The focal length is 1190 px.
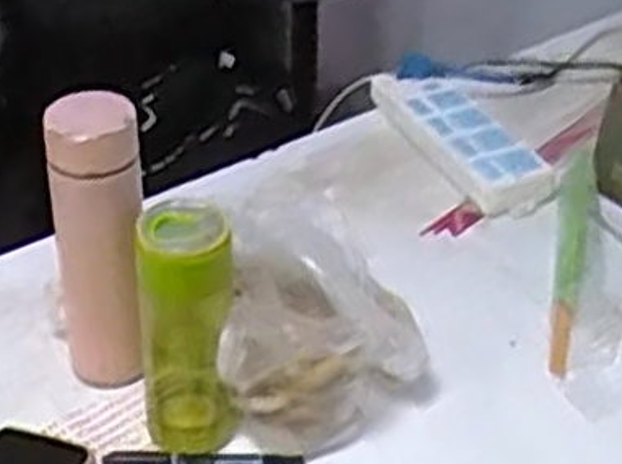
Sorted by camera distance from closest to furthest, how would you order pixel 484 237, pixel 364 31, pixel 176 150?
pixel 484 237 < pixel 364 31 < pixel 176 150

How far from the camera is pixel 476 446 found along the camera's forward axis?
0.903 meters

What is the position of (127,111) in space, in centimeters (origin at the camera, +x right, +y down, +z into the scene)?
(-13.0, -8.5, 82.8)

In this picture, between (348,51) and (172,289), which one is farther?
(348,51)

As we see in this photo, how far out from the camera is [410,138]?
48.00 inches

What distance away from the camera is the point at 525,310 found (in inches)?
40.68

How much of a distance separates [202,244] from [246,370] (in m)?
0.087

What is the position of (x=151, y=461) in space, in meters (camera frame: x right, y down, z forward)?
(-0.116, 0.168, 0.869)

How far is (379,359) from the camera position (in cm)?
88.9

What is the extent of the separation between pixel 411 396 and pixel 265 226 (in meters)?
0.173

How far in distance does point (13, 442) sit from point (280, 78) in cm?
127.6

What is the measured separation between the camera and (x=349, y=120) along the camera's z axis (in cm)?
129.6

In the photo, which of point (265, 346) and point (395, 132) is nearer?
point (265, 346)

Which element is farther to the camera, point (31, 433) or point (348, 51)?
point (348, 51)

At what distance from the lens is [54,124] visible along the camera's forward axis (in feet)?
2.669

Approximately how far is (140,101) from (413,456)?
1.282 metres

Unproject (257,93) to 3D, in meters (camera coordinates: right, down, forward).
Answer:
(-0.095, -0.246, 2.096)

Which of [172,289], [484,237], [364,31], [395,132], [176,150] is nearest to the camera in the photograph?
[172,289]

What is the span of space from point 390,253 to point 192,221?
31.5cm

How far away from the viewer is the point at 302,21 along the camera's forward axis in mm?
1767

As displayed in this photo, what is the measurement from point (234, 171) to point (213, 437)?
393 millimetres

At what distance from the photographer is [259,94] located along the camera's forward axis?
2.102 m

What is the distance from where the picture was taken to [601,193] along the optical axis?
3.812 feet
